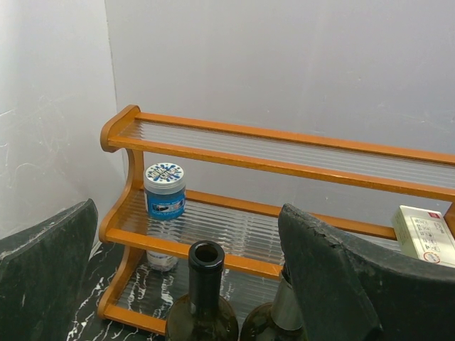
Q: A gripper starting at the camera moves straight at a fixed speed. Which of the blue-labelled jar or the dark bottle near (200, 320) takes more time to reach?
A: the blue-labelled jar
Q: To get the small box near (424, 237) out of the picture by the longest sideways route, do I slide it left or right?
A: left
